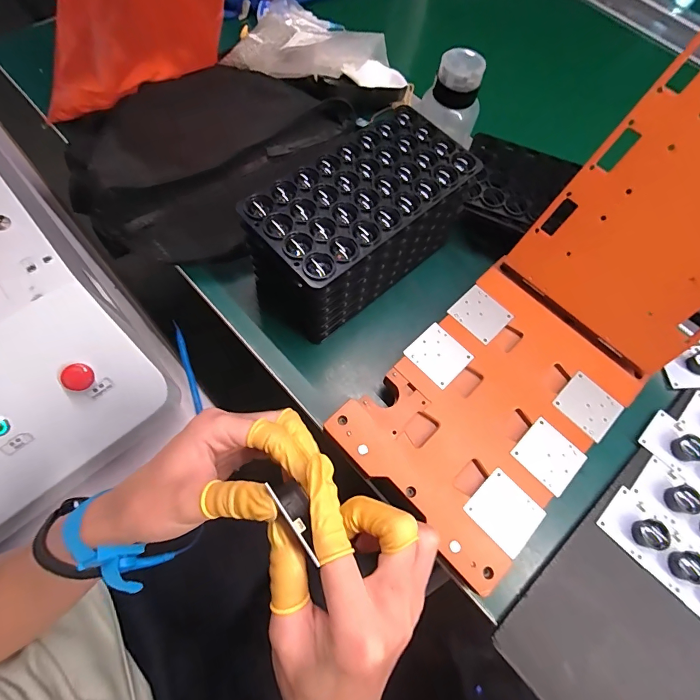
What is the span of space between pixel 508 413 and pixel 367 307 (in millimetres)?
166

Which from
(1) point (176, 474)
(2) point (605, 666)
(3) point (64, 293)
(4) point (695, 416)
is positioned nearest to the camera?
(1) point (176, 474)

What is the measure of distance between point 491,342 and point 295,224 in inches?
7.86

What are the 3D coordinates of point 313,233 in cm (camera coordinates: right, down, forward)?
(-2.8, -8.9, 29.3)

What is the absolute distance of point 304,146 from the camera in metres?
0.416

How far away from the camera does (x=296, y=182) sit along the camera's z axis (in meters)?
0.312

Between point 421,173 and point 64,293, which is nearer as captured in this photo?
point 421,173

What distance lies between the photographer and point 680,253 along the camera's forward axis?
0.976 feet

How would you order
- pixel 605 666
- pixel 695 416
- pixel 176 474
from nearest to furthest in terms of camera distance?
pixel 176 474 < pixel 605 666 < pixel 695 416

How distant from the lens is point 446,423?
31.7 centimetres

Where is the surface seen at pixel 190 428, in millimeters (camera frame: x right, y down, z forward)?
(-98, 49, 236)

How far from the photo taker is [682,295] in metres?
0.303

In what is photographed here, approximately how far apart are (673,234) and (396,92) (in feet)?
1.146

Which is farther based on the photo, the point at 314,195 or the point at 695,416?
the point at 695,416

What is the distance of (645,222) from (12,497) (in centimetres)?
66.6

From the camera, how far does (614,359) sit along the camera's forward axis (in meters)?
0.345

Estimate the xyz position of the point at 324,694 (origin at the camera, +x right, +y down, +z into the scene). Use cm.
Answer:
(-1.3, 16.7, 18.5)

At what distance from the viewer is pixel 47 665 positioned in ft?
1.108

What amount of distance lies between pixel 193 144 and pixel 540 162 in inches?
14.87

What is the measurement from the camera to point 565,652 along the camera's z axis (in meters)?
0.281

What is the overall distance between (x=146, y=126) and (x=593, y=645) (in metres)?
0.626

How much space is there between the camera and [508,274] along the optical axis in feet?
1.228

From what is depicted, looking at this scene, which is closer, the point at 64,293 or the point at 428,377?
the point at 428,377
